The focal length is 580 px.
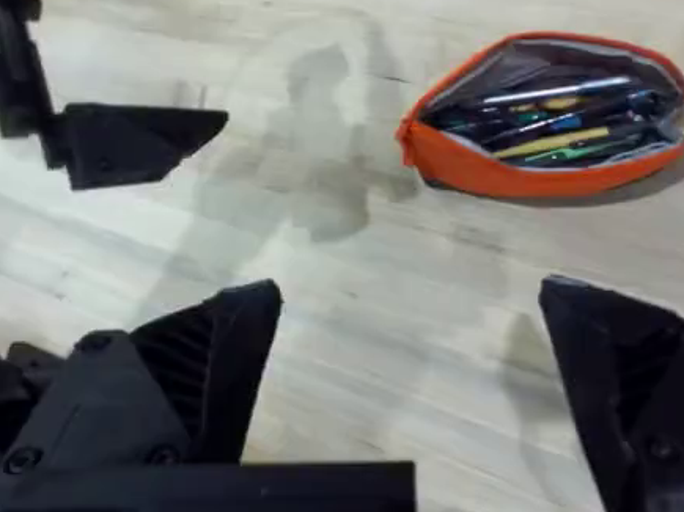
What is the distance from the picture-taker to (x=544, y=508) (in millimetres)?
455

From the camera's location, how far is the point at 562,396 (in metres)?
0.458

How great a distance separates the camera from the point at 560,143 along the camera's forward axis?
0.445m

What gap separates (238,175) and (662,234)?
40.9 cm

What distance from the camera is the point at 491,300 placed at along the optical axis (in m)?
0.491

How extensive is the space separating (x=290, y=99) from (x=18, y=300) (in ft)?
1.324

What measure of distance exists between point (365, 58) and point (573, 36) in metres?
0.234

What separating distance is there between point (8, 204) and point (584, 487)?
0.707 metres

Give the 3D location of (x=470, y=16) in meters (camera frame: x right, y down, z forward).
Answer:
(0.121, -0.225, 0.526)

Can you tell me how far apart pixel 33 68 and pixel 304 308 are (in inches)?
12.35

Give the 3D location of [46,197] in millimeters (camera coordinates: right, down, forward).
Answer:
(-344, -70, 718)

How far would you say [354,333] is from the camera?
0.540 m

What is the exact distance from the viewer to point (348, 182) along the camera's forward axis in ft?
1.838

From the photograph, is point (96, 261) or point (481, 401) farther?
point (96, 261)

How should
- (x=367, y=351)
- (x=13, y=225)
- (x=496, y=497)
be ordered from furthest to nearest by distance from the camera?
(x=13, y=225) > (x=367, y=351) > (x=496, y=497)

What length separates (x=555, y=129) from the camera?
0.445 meters

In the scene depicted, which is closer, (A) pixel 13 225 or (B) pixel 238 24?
(B) pixel 238 24

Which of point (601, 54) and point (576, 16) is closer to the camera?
point (601, 54)

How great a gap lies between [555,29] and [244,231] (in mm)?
355

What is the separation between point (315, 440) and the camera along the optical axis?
54.5 cm

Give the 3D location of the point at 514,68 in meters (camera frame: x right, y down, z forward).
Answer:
(0.134, -0.146, 0.433)

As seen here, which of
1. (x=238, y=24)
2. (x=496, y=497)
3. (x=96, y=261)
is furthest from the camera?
(x=96, y=261)

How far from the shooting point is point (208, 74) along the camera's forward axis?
0.643m
